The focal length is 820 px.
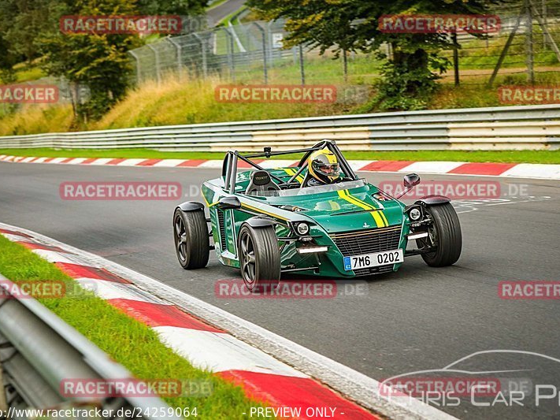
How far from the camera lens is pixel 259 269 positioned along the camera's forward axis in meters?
7.08

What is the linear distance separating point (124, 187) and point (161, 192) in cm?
208

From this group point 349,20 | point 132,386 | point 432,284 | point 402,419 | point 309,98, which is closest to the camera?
point 132,386

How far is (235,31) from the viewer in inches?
1113

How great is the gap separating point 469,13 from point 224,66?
13.1 meters

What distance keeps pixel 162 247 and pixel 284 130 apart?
486 inches

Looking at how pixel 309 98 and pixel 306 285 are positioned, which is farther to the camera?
pixel 309 98

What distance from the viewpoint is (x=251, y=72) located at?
1129 inches

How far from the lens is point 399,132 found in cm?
1941

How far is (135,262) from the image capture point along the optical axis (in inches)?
385

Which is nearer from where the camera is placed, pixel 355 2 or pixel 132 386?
pixel 132 386

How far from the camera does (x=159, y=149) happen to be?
2912 centimetres

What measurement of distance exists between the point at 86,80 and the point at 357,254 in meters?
36.6

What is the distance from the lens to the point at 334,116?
2123 cm

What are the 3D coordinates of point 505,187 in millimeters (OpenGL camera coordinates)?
(3552, 348, -12906)

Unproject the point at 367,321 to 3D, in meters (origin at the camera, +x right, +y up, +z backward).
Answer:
(0.65, -0.83, -6.08)

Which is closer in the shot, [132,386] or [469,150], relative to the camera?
[132,386]

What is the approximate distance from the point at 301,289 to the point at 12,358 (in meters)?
4.16

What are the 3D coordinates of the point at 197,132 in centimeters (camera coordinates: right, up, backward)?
(-268, 250, -2667)

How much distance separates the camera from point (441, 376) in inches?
184

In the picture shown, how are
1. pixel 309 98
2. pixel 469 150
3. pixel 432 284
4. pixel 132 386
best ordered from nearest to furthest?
1. pixel 132 386
2. pixel 432 284
3. pixel 469 150
4. pixel 309 98

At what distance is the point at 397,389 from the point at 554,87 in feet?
49.8

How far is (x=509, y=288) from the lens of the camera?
672 cm
